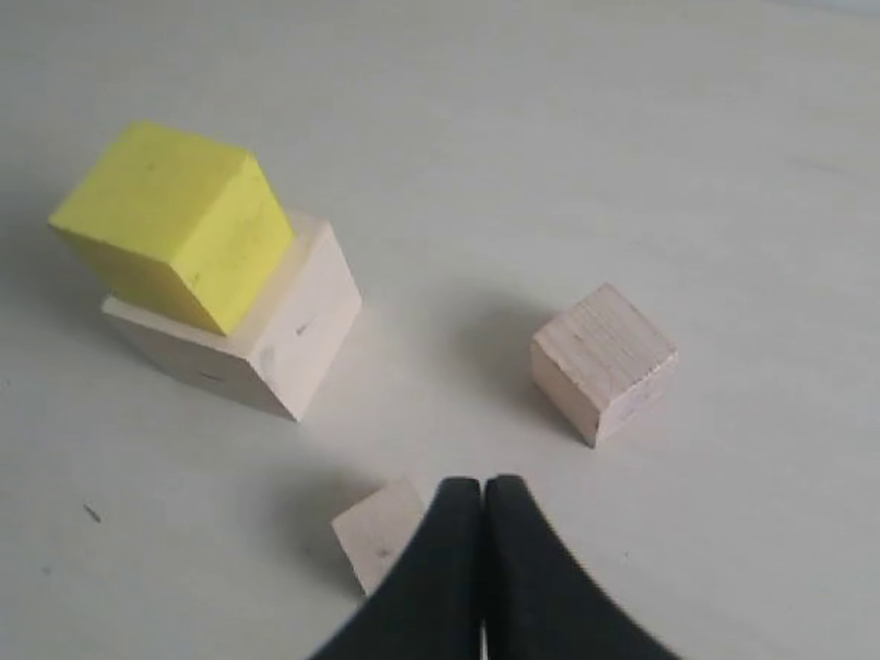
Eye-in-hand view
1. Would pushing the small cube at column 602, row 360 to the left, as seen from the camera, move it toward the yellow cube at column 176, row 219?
yes
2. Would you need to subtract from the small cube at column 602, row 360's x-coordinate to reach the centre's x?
yes
